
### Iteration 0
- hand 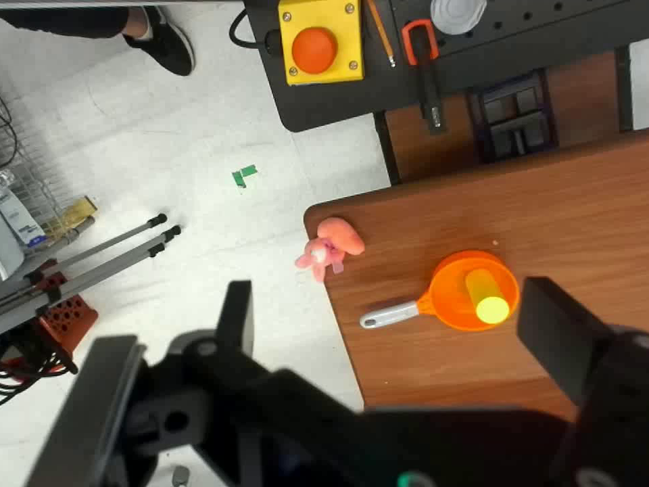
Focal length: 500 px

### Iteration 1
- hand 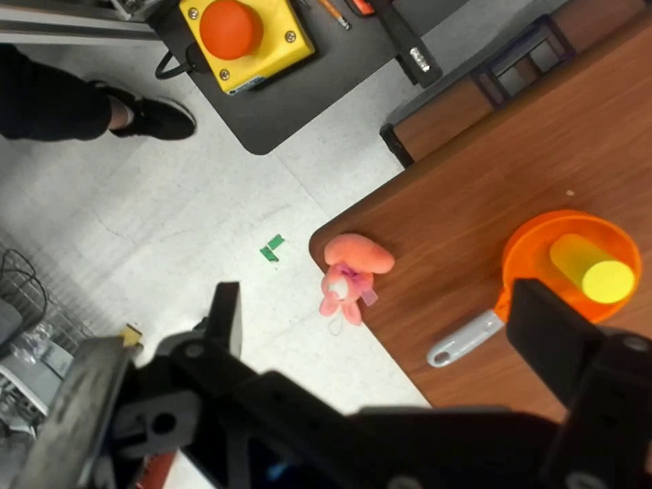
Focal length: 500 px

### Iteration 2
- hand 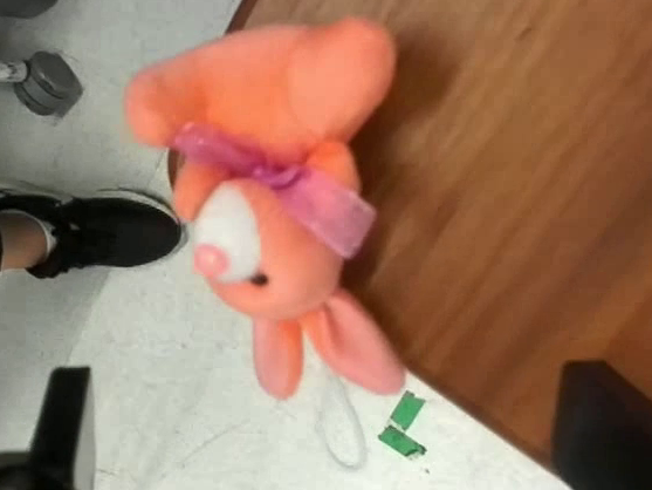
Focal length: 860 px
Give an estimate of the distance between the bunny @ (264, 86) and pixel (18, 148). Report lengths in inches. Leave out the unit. 38.6
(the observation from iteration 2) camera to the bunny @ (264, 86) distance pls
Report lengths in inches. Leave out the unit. 7.1
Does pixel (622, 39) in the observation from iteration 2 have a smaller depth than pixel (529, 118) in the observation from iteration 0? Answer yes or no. Yes
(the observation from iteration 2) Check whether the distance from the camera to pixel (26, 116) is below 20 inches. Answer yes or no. No
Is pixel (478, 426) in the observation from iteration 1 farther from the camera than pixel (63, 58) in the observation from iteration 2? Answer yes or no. No
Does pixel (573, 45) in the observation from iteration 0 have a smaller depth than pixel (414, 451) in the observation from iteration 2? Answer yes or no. Yes
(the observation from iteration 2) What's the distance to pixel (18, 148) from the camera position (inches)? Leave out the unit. 42.4
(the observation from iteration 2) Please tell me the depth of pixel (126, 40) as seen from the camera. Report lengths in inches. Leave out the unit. 39.7
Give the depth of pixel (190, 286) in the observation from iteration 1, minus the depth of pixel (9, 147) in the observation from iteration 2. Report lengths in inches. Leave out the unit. 10.6
